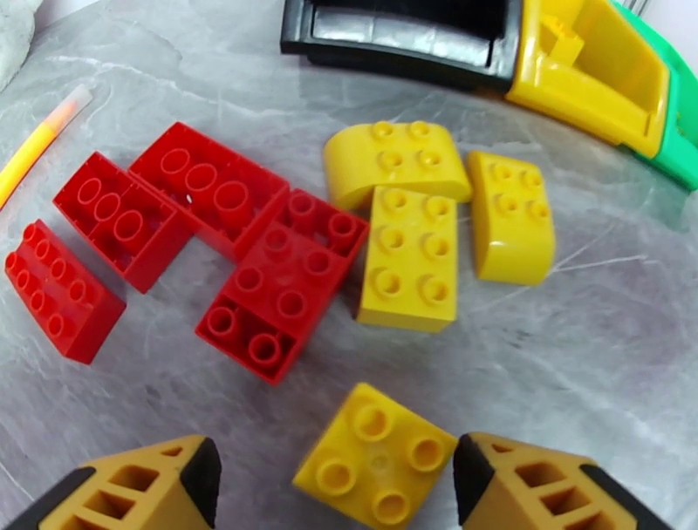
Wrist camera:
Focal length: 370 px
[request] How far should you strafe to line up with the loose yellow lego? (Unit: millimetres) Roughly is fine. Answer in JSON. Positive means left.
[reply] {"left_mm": -7}
